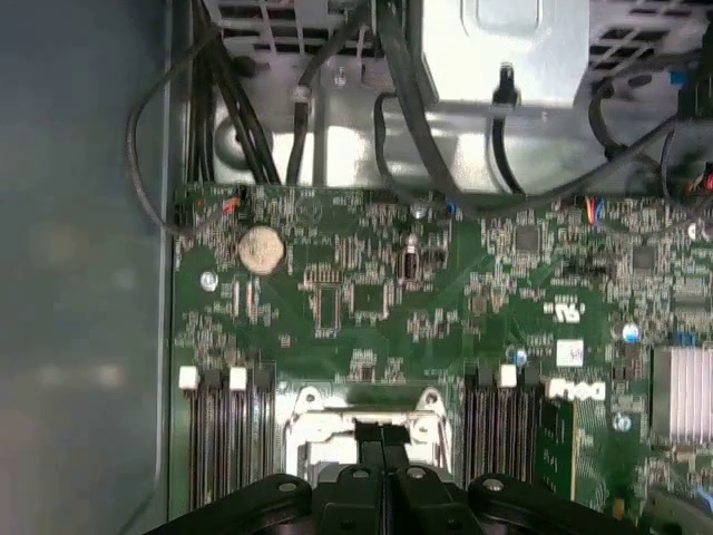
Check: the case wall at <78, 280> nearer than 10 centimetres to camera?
no
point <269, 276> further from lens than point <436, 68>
yes
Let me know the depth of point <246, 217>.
20 centimetres
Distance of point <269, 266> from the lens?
20 centimetres
